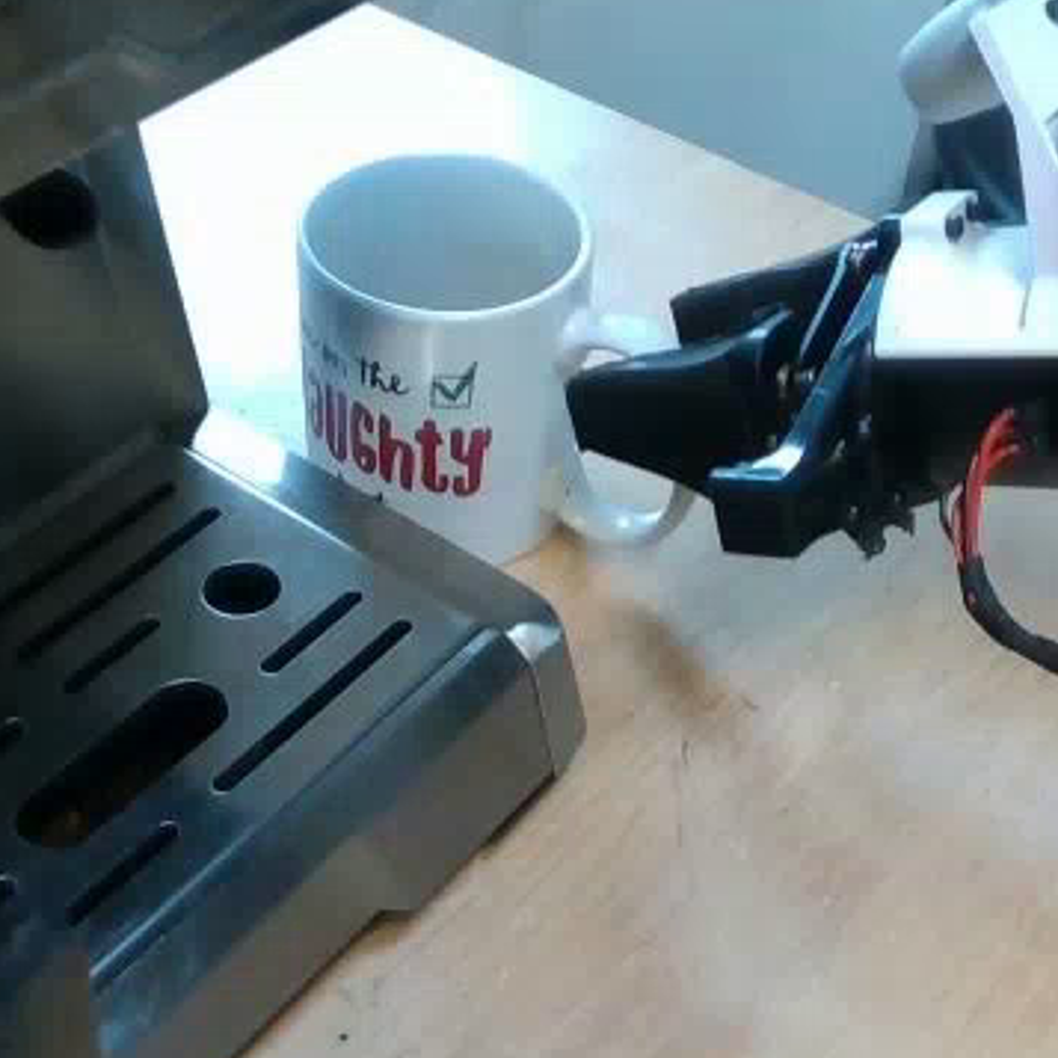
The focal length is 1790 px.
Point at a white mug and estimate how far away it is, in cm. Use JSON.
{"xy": [451, 321], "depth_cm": 45.6}
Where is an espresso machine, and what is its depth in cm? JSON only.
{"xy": [28, 730], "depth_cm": 39.9}
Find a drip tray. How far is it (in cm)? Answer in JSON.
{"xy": [200, 730], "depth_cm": 40.7}
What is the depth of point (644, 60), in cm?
144.0
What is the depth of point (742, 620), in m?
0.520
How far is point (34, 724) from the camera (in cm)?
40.0
